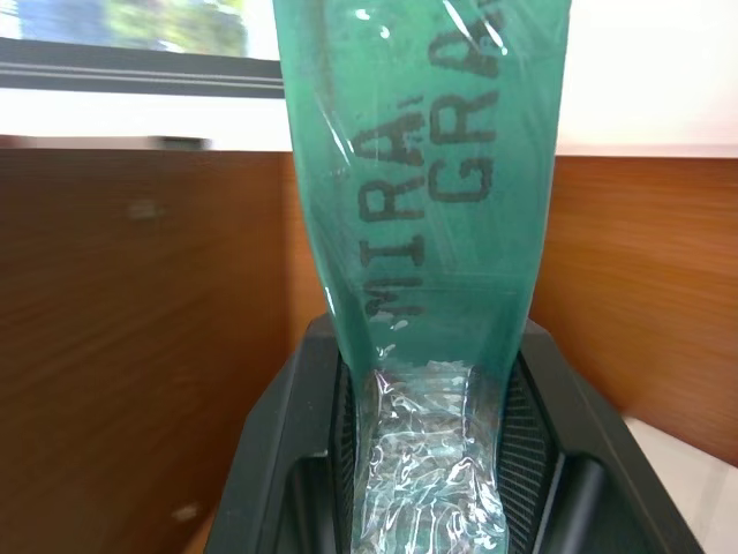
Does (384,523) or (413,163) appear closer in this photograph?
(413,163)

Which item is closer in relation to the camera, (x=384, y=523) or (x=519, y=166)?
(x=519, y=166)

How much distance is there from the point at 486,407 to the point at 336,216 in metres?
0.041

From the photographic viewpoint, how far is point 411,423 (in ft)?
0.260

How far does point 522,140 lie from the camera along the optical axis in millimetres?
62

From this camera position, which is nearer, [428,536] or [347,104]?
[347,104]

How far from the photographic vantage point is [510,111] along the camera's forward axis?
6.1 cm

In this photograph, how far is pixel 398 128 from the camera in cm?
6.3

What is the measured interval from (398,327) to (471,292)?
0.012 meters

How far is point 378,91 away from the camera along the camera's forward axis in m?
0.062

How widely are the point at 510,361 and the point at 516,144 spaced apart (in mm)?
34

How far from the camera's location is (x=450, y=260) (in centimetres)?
6.7

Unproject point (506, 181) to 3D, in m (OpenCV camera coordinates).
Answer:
(0.020, -0.014, 0.064)

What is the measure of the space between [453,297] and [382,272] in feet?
0.038

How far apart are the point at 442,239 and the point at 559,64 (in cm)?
2.7

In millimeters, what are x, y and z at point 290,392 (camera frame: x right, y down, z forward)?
(-12, 17, 68)

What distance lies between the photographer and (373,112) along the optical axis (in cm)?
6.2

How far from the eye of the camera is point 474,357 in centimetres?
7.3

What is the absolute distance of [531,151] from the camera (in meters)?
0.062

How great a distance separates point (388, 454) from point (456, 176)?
5.1cm

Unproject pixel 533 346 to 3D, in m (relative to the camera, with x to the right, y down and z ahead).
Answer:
(0.028, 0.011, 0.076)
